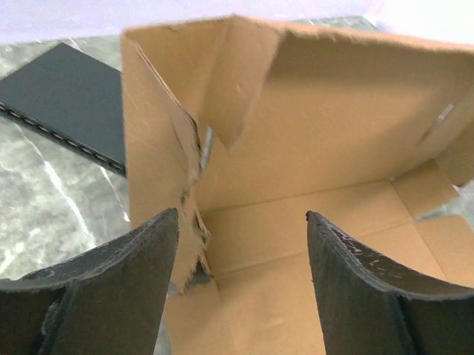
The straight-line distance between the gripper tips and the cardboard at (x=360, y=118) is 17 centimetres.
